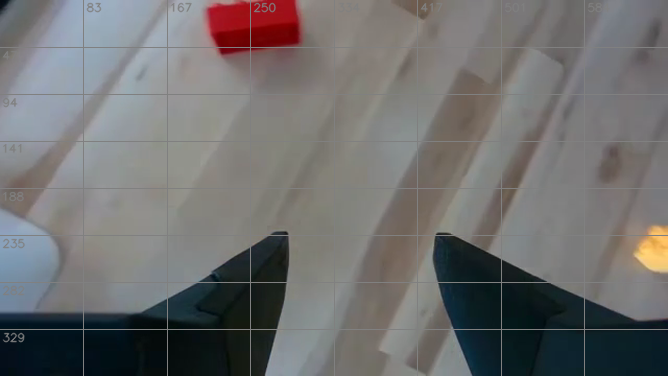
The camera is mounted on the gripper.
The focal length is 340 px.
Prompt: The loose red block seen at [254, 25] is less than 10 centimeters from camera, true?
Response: no

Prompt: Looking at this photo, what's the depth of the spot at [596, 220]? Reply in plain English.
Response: From the viewpoint of this photo, the spot at [596, 220] is 27.7 centimeters away.

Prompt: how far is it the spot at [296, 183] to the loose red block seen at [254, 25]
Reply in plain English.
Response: The estimated distance from the loose red block seen at [254, 25] to the spot at [296, 183] is 11.3 centimeters.

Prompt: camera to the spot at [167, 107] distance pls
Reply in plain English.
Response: The scene depth at the spot at [167, 107] is 25.0 centimeters.

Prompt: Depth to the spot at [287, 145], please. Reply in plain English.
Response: Relative to the camera, the spot at [287, 145] sits at a depth of 25.6 centimeters.

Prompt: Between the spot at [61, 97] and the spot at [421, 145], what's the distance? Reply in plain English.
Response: The spot at [421, 145] lies at a distance from the spot at [61, 97] of about 27.0 centimeters.

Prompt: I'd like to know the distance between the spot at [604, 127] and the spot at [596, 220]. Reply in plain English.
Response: From the spot at [604, 127] to the spot at [596, 220] it is 8.0 centimeters.

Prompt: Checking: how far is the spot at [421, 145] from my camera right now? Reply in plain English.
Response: The camera is separated from the spot at [421, 145] by 26.7 centimeters.

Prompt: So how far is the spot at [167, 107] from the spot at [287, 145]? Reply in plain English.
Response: Measured in 3D, the distance from the spot at [167, 107] to the spot at [287, 145] is 9.3 centimeters.

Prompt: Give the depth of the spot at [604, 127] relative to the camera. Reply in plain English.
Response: Along the camera's viewing axis, the spot at [604, 127] is 28.5 centimeters out.

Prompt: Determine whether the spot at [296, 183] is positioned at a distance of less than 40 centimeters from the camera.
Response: yes

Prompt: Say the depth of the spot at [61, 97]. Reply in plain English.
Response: The spot at [61, 97] is at a depth of 24.3 centimeters.

